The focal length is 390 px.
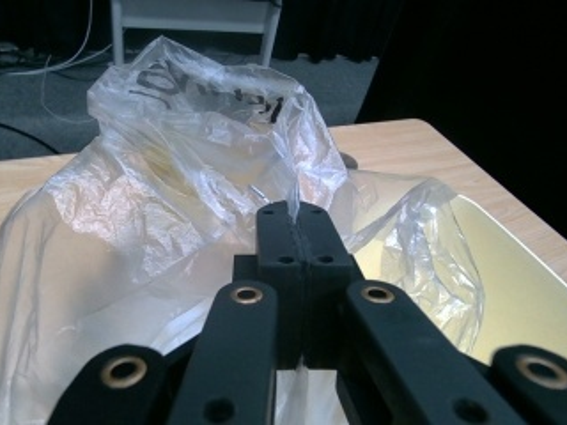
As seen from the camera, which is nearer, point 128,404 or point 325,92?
point 128,404

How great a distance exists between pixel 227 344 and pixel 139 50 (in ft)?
7.205

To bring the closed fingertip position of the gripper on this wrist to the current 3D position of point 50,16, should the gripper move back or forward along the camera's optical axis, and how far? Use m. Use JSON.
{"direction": "forward", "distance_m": 1.500}

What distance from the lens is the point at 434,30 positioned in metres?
1.432

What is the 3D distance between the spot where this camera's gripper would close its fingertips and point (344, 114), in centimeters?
206.9

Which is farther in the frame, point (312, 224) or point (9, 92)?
point (9, 92)

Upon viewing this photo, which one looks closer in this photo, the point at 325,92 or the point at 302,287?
the point at 302,287

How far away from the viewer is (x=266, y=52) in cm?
198.6

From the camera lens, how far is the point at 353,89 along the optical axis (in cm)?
232.6

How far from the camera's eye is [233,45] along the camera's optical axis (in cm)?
225.8

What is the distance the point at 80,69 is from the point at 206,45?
727 mm

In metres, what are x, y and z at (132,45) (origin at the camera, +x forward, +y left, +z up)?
(1.942, 0.792, 0.876)

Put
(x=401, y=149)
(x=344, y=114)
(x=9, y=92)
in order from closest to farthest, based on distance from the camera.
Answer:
(x=401, y=149), (x=9, y=92), (x=344, y=114)

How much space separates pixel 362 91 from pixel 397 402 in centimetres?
244.9

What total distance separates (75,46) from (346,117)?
1.381m

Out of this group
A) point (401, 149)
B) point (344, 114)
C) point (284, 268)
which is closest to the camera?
point (284, 268)

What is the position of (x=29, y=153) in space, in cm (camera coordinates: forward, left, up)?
(129.0, 90.5, 21.2)

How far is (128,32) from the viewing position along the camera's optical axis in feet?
6.275

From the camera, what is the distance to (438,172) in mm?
636

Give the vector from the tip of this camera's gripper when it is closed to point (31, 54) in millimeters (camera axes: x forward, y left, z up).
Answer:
(1600, 1195, 760)

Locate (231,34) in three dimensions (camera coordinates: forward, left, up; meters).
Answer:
(2.277, 0.315, 1.066)

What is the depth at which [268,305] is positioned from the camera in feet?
0.230

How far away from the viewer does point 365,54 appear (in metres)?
2.670

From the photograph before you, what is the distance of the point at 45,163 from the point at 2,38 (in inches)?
70.42

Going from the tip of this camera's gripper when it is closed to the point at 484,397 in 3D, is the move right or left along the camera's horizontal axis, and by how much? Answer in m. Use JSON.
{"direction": "right", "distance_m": 0.026}

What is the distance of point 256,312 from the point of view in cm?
6.8

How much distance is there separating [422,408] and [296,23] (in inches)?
100.61
